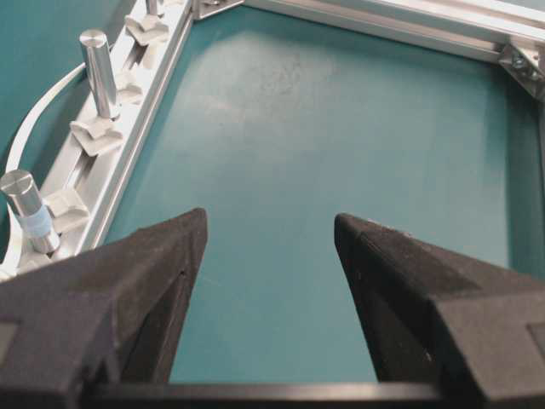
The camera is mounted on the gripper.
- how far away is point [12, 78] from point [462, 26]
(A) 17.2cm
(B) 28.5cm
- B
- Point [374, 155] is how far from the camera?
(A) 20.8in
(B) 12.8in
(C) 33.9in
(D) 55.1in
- B
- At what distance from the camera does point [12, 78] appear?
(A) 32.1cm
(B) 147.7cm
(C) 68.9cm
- A
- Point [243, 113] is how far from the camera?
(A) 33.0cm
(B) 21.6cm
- A
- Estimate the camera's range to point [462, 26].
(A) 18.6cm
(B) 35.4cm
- B
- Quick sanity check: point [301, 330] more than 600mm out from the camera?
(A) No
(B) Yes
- A
